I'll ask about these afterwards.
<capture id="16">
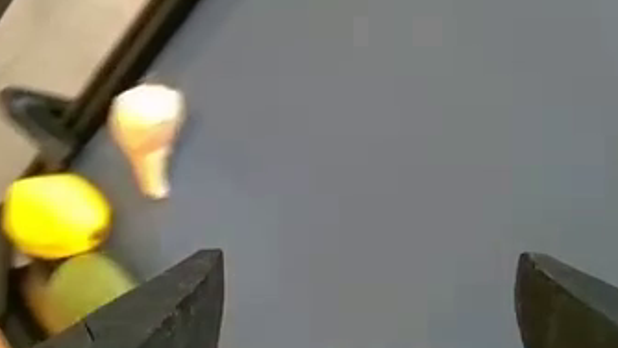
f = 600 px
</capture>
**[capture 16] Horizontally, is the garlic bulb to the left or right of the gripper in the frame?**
left

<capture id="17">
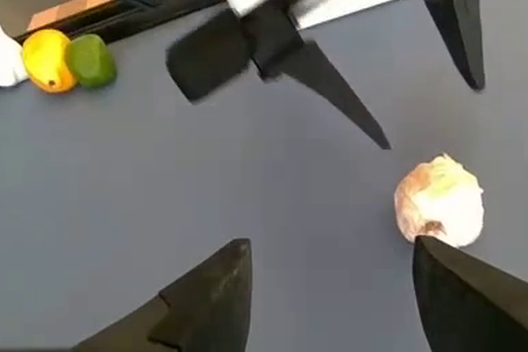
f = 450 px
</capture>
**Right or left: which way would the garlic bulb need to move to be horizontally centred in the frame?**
left

